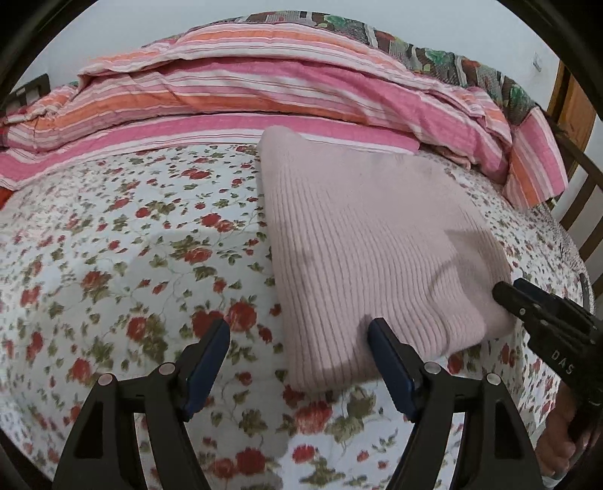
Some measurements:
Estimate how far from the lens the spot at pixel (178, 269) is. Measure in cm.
Around 16 centimeters.
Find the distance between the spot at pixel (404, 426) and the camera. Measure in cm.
Around 11 centimeters.
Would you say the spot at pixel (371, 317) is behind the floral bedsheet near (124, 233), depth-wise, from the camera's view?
No.
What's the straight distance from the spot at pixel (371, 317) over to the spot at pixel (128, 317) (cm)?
Around 16 centimeters.
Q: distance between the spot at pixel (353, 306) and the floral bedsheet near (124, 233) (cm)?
Around 21 centimeters.
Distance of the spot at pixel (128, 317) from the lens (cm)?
Around 13 centimeters.
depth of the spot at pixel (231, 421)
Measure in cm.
Around 10 centimeters.
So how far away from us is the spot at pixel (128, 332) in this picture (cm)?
Around 12 centimeters.
